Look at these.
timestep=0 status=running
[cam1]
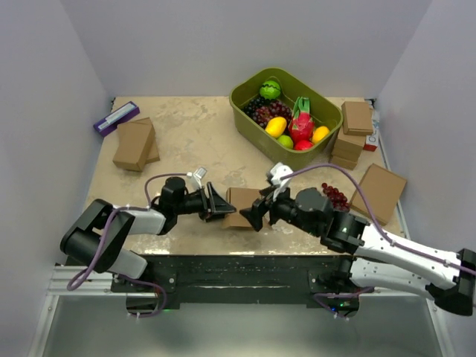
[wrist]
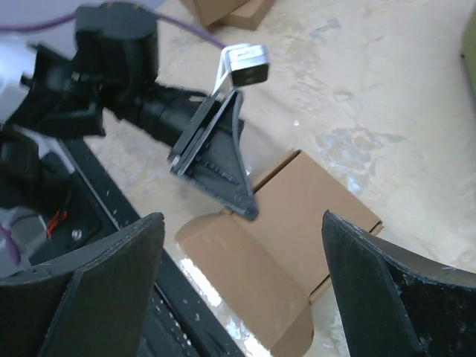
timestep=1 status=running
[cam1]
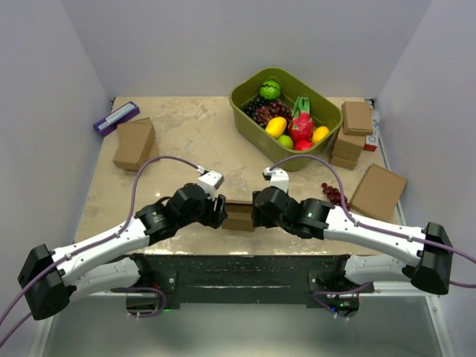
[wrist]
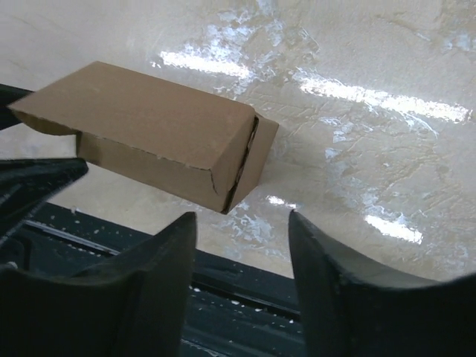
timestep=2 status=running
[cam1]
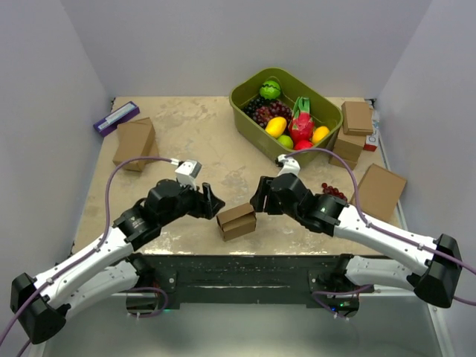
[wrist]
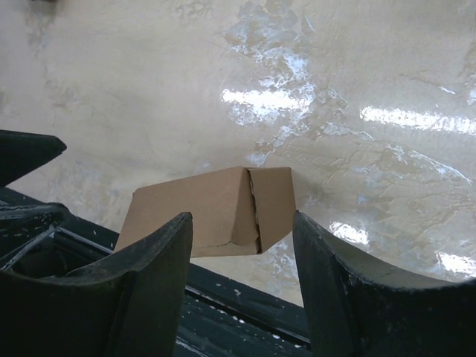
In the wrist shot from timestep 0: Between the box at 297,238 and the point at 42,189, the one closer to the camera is the box at 297,238.
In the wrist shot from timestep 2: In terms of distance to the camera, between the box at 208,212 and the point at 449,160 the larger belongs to the point at 449,160.
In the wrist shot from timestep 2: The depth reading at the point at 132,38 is 37.4 cm.
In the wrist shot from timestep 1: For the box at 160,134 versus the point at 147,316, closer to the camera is the point at 147,316.
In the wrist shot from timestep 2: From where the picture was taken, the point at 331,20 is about 26.9 cm away.
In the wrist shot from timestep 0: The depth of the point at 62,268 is 7.6 cm.
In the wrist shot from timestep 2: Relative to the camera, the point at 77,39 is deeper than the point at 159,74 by 5.9 cm.
